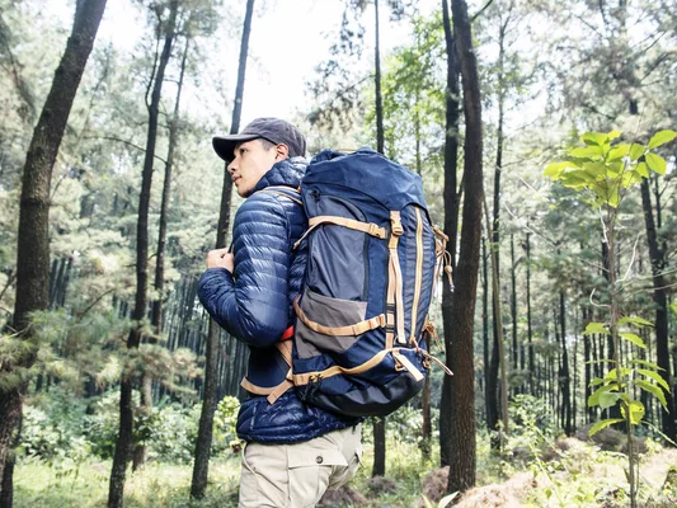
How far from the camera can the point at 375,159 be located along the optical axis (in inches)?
65.9

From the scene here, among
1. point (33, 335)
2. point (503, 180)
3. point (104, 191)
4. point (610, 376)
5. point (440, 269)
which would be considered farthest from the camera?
point (104, 191)

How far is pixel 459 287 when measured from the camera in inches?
232

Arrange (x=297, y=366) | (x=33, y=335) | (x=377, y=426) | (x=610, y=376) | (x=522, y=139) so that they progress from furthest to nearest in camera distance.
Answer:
1. (x=522, y=139)
2. (x=377, y=426)
3. (x=33, y=335)
4. (x=610, y=376)
5. (x=297, y=366)

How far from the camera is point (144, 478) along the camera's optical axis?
38.5 feet

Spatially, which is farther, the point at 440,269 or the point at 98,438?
the point at 98,438

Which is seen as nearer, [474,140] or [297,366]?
[297,366]

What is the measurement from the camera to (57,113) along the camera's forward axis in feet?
15.8

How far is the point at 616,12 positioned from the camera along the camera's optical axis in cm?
1331

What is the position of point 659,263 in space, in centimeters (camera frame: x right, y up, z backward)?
(931, -27, -1426)

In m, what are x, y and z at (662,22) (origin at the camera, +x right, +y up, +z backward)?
(8.46, 6.06, -12.86)

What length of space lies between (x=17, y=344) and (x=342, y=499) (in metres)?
5.60

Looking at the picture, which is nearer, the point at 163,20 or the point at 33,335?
the point at 33,335

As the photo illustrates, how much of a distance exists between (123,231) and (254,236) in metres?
30.0

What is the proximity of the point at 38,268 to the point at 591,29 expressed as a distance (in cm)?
1533

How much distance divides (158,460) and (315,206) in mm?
16021

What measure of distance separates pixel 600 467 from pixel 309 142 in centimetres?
907

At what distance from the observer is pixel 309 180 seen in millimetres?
1661

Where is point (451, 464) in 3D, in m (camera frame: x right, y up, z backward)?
(1.36, -2.54, -5.85)

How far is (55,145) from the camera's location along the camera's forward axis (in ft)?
15.8

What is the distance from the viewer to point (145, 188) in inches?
422

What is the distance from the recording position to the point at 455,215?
9.10m

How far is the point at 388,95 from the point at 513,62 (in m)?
3.32
